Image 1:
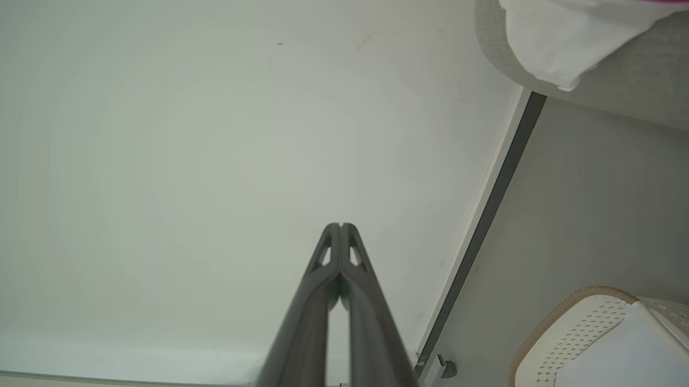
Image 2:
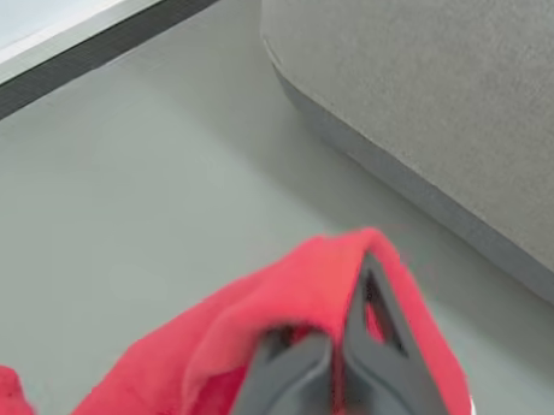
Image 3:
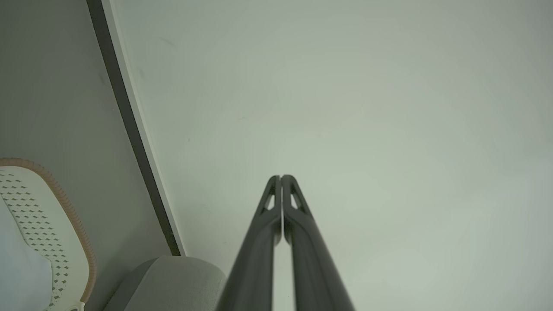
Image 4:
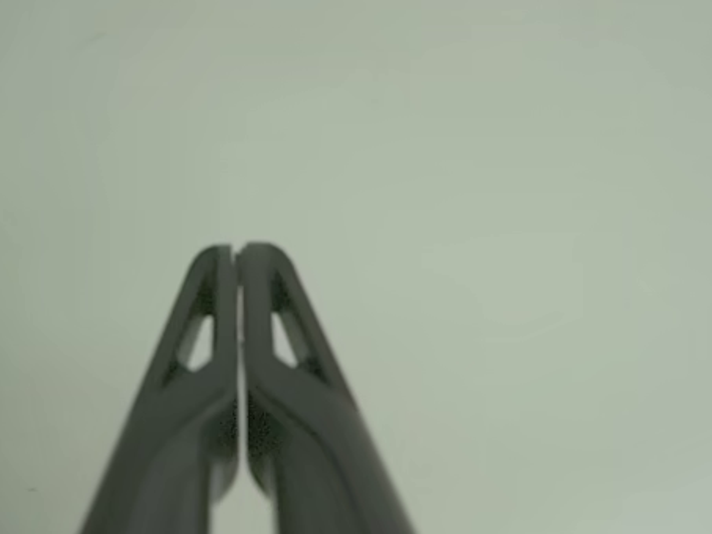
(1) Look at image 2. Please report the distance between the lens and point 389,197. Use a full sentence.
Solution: The distance between the lens and point 389,197 is 23.8 inches.
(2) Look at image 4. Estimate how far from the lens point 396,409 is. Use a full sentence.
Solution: Point 396,409 sits 33.3 inches from the camera.
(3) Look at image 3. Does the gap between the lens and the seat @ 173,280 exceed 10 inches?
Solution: Yes.
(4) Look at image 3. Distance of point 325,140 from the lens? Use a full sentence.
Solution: From the lens, point 325,140 is about 25.8 inches away.
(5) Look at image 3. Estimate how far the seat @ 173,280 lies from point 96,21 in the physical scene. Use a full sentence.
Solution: The direct distance between point 96,21 and the seat @ 173,280 works out to 29.0 inches.
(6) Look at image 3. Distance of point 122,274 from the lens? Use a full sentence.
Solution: Point 122,274 is at a depth of 25.1 inches.
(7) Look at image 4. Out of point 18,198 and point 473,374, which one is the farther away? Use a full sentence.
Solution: Between point 18,198 and point 473,374, the more distant from the lens is point 473,374.
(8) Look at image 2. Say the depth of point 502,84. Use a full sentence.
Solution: The camera is separated from point 502,84 by 14.4 inches.
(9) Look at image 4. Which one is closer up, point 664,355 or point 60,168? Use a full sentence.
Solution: Depth-wise, of point 664,355 and point 60,168, the nearer is point 60,168.
